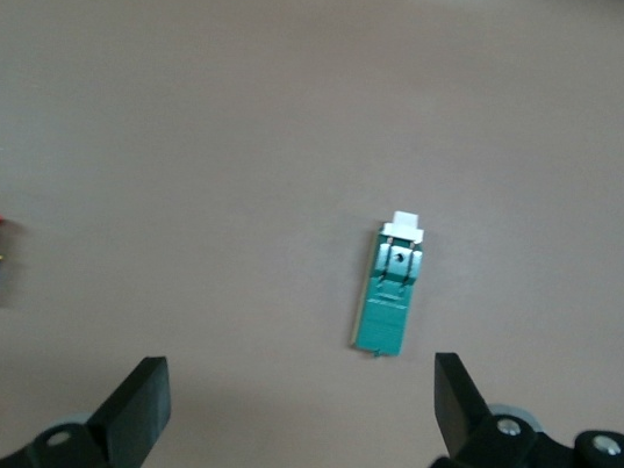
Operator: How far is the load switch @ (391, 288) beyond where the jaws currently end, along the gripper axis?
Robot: Around 26.4 centimeters forward.
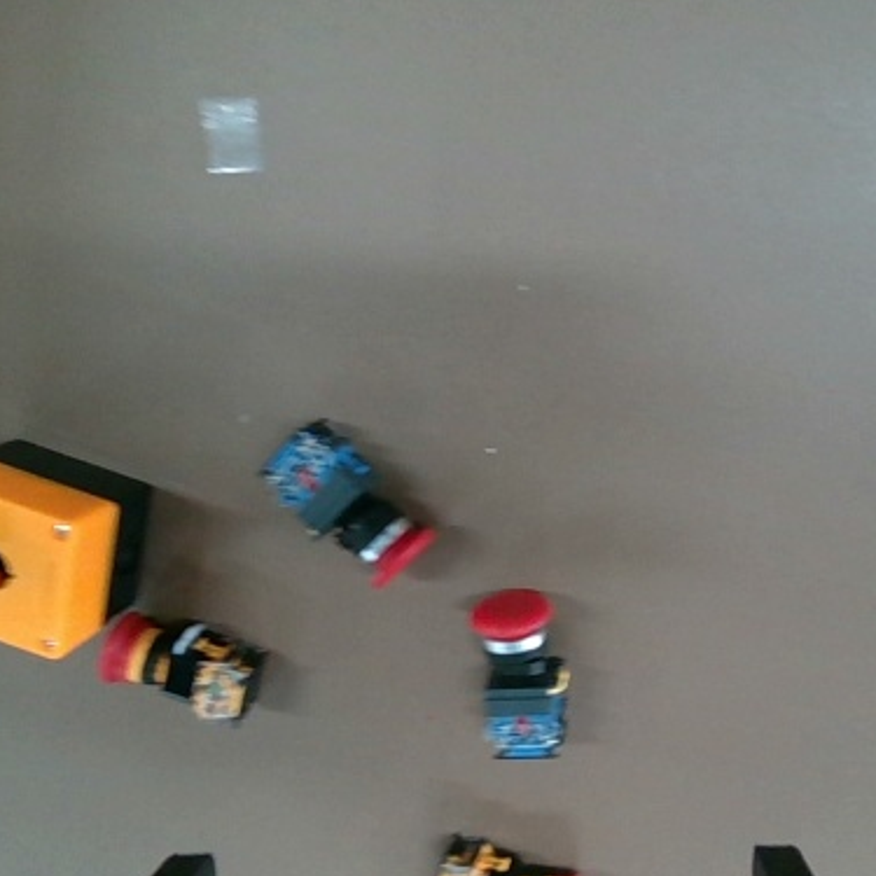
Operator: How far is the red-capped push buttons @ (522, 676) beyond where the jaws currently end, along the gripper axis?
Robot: Around 26.9 centimeters forward.
